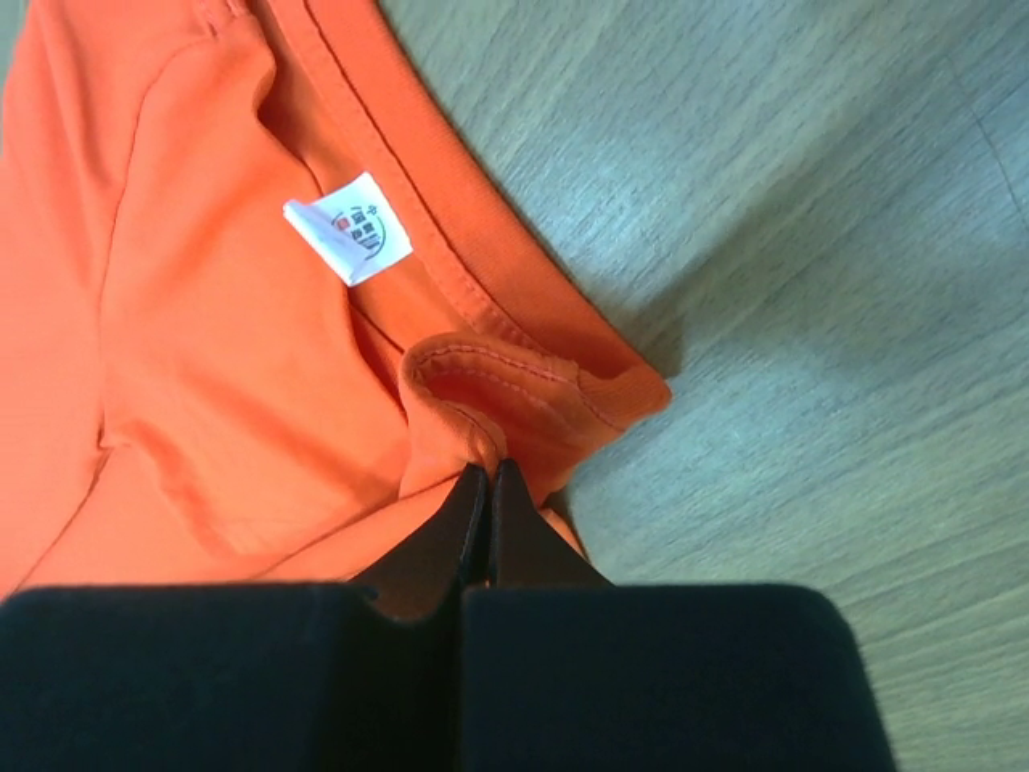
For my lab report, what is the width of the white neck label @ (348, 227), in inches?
Approximately 0.9 in.
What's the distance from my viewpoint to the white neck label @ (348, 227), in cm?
17.3 cm.
